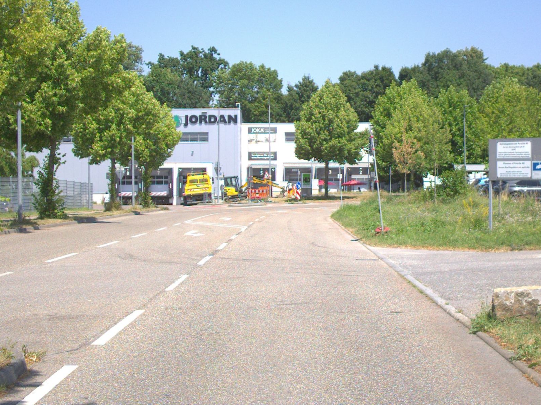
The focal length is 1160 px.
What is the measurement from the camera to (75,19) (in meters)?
43.5

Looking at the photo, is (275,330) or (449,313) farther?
(449,313)

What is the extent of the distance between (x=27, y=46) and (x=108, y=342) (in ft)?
79.9

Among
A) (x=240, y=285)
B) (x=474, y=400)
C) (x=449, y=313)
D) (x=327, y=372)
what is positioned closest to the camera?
(x=474, y=400)

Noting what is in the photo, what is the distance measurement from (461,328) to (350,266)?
34.7ft

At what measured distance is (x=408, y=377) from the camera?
30.7ft

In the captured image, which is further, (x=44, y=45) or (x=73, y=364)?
(x=44, y=45)

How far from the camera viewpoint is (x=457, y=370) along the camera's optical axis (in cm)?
973

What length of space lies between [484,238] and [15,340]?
61.0 ft

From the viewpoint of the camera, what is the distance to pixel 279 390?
8.57 meters

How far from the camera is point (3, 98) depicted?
3294 centimetres

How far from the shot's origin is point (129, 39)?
4550 cm

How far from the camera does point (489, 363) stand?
10.1 meters

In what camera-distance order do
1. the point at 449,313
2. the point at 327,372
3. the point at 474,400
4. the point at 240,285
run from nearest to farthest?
the point at 474,400
the point at 327,372
the point at 449,313
the point at 240,285

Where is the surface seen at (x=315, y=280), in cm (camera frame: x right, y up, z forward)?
(75, -129, 1933)

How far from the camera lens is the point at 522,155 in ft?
91.3

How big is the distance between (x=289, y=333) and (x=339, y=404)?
12.8ft

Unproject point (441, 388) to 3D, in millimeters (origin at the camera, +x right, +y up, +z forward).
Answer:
(1313, -1421, 8879)

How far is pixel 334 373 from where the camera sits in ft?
31.0

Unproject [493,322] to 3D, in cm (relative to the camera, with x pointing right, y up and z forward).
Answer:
(233, -125, 1211)

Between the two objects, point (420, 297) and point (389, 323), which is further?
point (420, 297)

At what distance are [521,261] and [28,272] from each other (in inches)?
384

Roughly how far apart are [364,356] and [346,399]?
2.14 m
